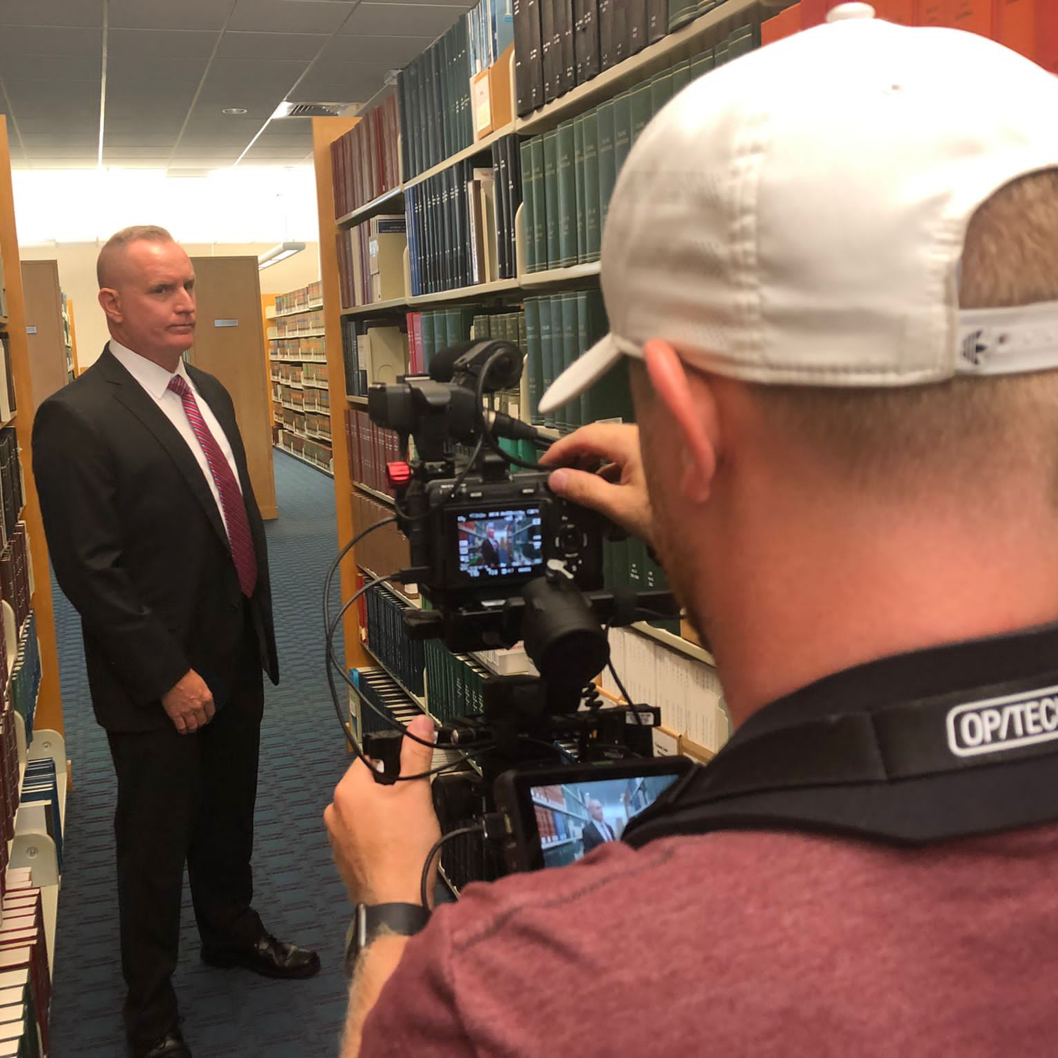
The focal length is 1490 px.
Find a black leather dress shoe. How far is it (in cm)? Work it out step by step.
Location: (264, 958)
Edge pixels: (201, 951), (317, 962)
Size in pixels = sqrt((317 - 201)**2 + (962 - 951)**2) = 117 px
Real size ~ 23.3 cm
Distance from the camera = focal length * real size / size in pixels = 1490 * 23.3 / 117 = 296.7 cm
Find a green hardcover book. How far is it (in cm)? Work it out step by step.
Location: (592, 187)
Edge pixels: (590, 110), (594, 260)
Size in pixels = sqrt((594 - 590)**2 + (260 - 110)**2) = 150 px
Real size ~ 25.3 cm
Distance from the camera = focal length * real size / size in pixels = 1490 * 25.3 / 150 = 251.3 cm
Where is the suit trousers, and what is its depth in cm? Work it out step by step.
Location: (189, 839)
Edge pixels: (141, 1043), (249, 631)
Size in pixels = sqrt((249 - 141)**2 + (1043 - 631)**2) = 426 px
Real size ~ 78.4 cm
Distance from the camera = focal length * real size / size in pixels = 1490 * 78.4 / 426 = 274.2 cm
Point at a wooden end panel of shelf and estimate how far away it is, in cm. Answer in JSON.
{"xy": [25, 415], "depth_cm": 397.9}
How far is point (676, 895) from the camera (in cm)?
117.2
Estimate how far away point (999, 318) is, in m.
1.187
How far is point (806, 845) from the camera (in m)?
1.168
